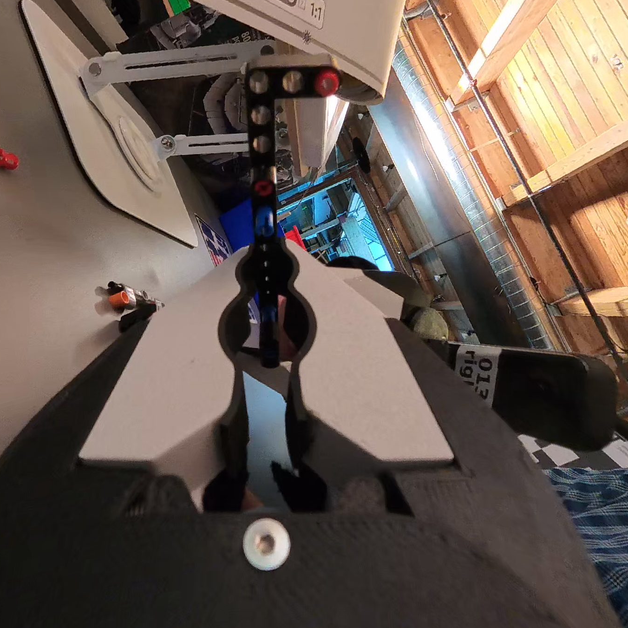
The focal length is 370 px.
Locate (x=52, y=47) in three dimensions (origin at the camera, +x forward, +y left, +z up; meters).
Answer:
(0.236, 0.194, 0.196)

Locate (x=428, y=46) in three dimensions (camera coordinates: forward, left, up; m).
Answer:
(4.299, -1.262, 3.120)

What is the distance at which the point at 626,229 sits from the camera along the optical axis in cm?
350.0

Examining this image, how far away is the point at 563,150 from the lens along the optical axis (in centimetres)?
370.4

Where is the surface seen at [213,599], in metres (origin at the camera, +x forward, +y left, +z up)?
(0.046, 0.013, -0.034)

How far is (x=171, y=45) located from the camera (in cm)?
42.0

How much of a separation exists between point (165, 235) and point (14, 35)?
176 mm

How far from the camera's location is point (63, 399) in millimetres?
69

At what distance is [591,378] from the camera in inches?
7.53

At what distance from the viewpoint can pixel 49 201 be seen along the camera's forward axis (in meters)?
0.17

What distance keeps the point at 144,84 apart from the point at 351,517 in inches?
21.27

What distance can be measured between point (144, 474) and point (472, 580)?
48 mm

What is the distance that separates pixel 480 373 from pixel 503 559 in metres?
0.19

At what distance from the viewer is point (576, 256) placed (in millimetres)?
4138

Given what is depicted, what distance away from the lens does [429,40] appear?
4283mm

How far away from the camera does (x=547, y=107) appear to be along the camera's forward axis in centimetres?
360.5
